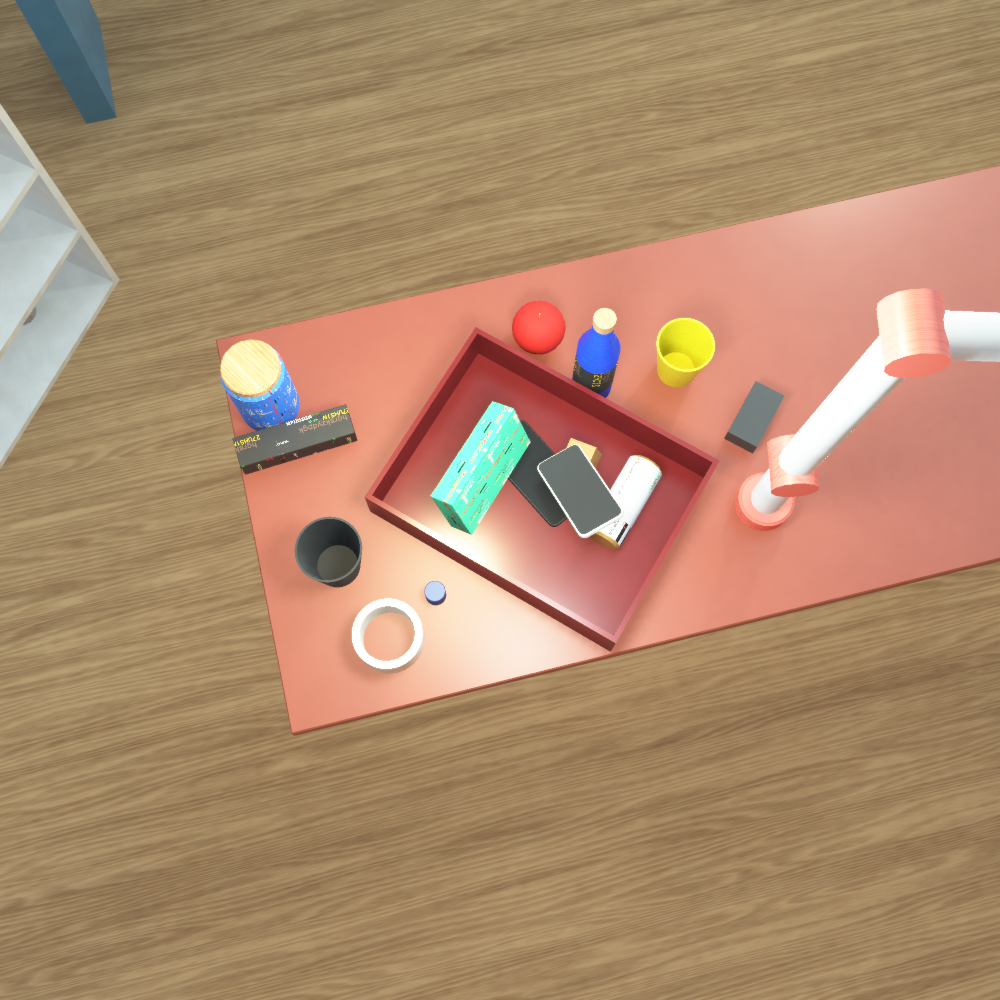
1. Please determine how far apart the cup @ (329, 551) and the block @ (754, 417) are.
(A) 1.4 feet
(B) 0.6 feet
(C) 2.1 feet
(D) 0.9 feet
C
2. Before I pick it up, is the phone @ (580, 491) wider than 0.47 feet?
(A) No
(B) Yes
A
3. Along the viewing direction, how far away is the block @ (754, 417)?
(A) 1.7 feet
(B) 5.5 feet
(C) 3.7 feet
(D) 2.5 feet
B
4. What's the camera depth reading for the can @ (629, 498)?
(A) 5.3 feet
(B) 10.5 feet
A
